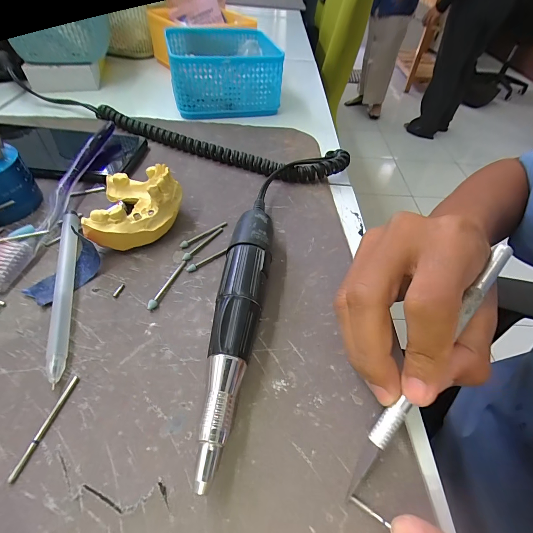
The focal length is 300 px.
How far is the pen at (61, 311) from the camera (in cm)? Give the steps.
Edge pixels: (73, 213), (53, 389)
True size parallel to the image plane ≈ 10.7 cm
Size in the image = √((73 - 53)² + (389 - 213)²) = 177 px
Depth = focal length × true size / size in the image = 300 × 10.7 / 177 = 18.1 cm
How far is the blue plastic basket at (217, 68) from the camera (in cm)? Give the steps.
Edge pixels: (170, 73), (283, 73)
True size parallel to the image plane ≈ 14.6 cm
Size in the image = 283 - 170 = 113 px
Depth = focal length × true size / size in the image = 300 × 14.6 / 113 = 38.8 cm
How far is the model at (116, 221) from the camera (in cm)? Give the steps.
Edge pixels: (82, 218), (176, 218)
True size parallel to the image plane ≈ 6.8 cm
Size in the image = 176 - 82 = 94 px
Depth = focal length × true size / size in the image = 300 × 6.8 / 94 = 21.7 cm
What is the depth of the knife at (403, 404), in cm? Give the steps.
Edge pixels: (507, 244), (352, 478)
True size parallel to the image plane ≈ 13.0 cm
Size in the image = √((507 - 352)² + (478 - 244)²) = 281 px
Depth = focal length × true size / size in the image = 300 × 13.0 / 281 = 13.9 cm
